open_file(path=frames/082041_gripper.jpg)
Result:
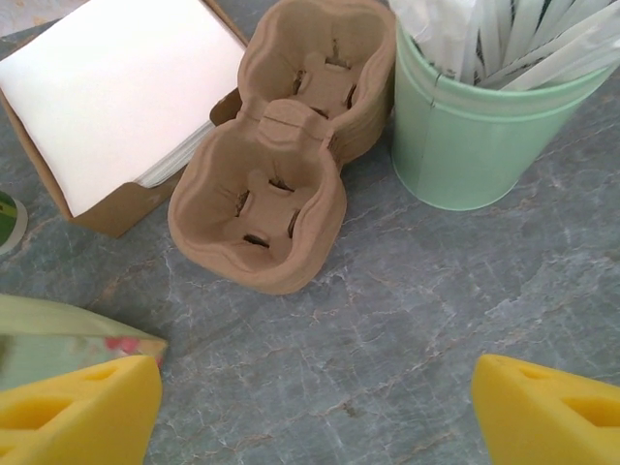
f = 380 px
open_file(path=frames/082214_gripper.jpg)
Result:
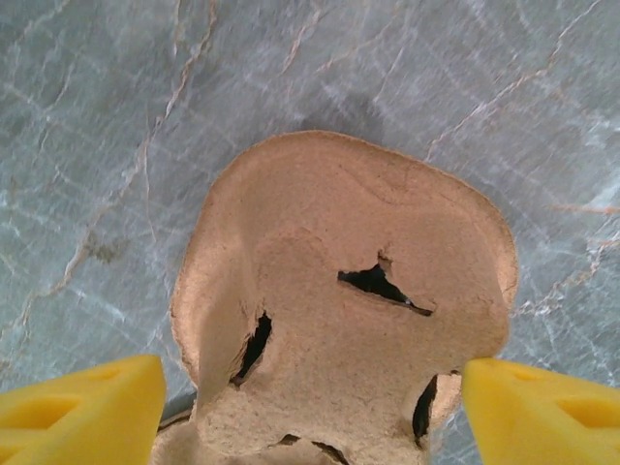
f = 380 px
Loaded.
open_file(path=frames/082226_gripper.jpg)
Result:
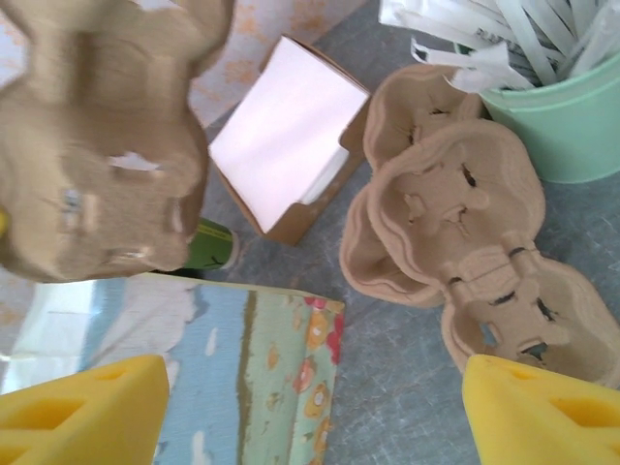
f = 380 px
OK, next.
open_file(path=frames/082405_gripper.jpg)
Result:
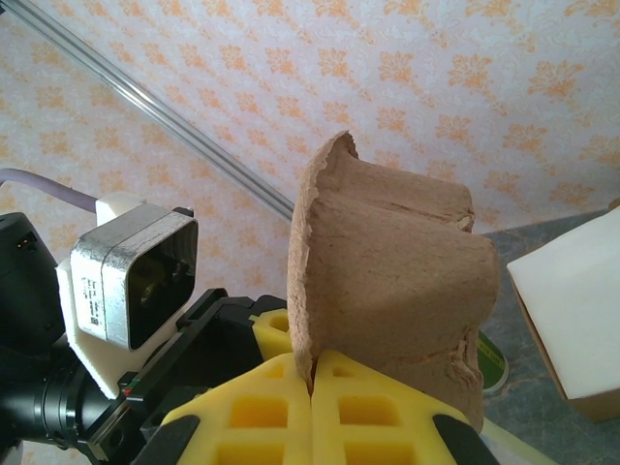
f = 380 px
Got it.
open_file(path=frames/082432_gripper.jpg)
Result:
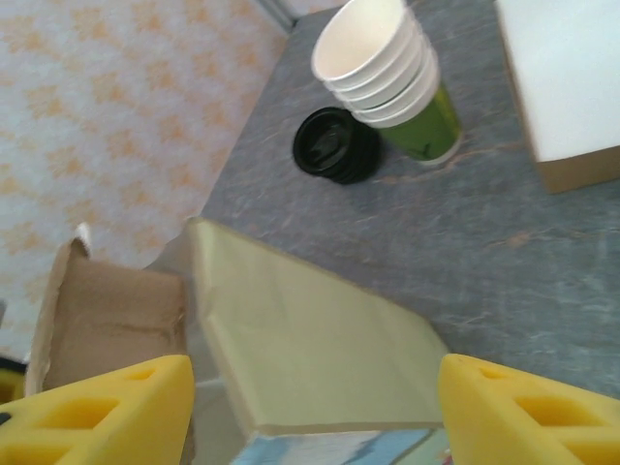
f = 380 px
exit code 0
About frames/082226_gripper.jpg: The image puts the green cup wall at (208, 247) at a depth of 513 millimeters.
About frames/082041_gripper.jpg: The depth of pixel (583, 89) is 159 millimeters.
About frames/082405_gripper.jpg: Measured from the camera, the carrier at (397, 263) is 97 millimeters away.
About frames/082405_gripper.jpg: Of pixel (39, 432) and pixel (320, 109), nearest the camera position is pixel (39, 432).
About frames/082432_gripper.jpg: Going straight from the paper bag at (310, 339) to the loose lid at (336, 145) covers 330 millimeters.
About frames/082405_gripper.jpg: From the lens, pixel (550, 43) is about 403 millimeters away.
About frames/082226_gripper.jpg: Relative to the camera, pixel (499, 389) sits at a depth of 76 millimeters.
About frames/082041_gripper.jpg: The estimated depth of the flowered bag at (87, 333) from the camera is 237 millimeters.
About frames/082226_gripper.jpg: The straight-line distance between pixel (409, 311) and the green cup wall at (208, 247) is 280 millimeters.
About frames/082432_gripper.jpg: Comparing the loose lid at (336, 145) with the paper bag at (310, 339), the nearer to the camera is the paper bag.
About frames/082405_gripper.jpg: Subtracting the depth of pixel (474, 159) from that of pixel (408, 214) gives -466 millimeters.
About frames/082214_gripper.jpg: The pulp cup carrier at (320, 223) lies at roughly 85 millimeters from the camera.
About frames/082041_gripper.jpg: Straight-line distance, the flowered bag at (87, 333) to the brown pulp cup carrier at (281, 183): 162 millimeters.
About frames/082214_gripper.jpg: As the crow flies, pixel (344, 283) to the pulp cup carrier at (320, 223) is 14 millimeters.
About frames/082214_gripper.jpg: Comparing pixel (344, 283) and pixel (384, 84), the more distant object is pixel (384, 84).
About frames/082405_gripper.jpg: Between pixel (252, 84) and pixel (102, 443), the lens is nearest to pixel (102, 443).
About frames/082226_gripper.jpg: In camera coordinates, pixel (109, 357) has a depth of 224 millimeters.
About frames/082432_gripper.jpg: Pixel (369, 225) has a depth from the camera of 450 millimeters.
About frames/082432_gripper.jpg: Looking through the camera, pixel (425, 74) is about 321 millimeters away.
